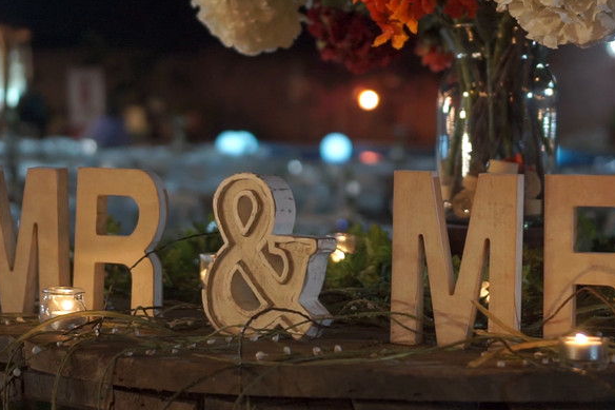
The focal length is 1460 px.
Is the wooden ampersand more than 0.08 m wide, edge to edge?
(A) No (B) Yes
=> B
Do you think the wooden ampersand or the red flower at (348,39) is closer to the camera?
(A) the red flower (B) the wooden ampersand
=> B
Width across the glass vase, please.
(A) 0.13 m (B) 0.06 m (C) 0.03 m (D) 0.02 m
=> A
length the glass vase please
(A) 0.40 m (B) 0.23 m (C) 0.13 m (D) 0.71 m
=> B
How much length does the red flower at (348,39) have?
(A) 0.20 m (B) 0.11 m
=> B
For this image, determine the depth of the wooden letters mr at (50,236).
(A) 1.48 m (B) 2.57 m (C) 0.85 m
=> A
